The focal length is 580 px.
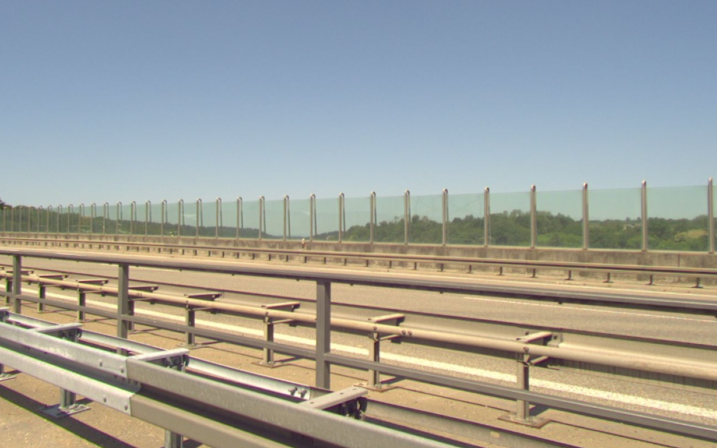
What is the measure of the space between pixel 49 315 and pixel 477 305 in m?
8.81

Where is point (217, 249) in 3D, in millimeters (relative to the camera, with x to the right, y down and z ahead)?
(-8403, 1457, 33969)

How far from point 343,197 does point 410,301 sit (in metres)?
16.6

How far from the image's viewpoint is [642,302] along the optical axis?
608 inches

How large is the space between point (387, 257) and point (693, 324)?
1614 centimetres

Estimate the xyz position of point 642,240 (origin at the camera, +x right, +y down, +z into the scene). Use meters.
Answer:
(10.12, 0.56, 21.77)

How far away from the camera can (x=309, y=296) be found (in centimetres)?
1456

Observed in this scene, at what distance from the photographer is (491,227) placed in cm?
2516

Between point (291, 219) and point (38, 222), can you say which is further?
point (38, 222)

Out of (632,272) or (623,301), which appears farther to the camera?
(632,272)

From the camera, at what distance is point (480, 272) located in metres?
25.3

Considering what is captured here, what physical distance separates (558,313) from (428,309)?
8.52 feet

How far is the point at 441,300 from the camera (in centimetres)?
1426

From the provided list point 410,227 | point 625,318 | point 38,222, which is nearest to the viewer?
point 625,318

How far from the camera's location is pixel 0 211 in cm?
5794

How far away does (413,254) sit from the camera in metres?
27.3

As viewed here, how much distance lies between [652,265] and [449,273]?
7443 millimetres

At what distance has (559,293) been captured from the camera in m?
17.3

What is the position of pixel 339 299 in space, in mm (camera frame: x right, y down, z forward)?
(-466, 1739, 13834)

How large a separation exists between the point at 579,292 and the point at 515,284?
121 inches

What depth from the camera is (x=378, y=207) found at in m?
28.9

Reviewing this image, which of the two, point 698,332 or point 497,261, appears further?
point 497,261

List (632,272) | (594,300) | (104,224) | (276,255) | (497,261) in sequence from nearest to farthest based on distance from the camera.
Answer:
(594,300) < (632,272) < (497,261) < (276,255) < (104,224)
